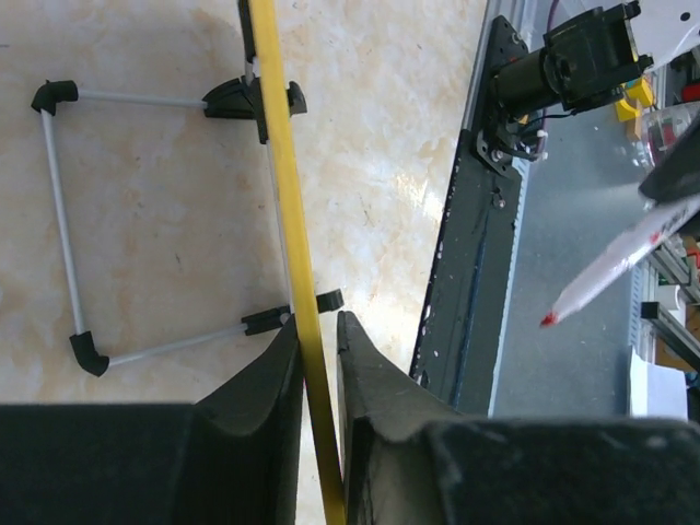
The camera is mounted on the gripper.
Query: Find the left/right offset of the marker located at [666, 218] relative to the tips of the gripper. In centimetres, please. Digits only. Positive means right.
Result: 11
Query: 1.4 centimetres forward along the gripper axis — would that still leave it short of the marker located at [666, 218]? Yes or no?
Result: Yes.
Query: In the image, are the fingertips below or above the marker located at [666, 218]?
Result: Below.
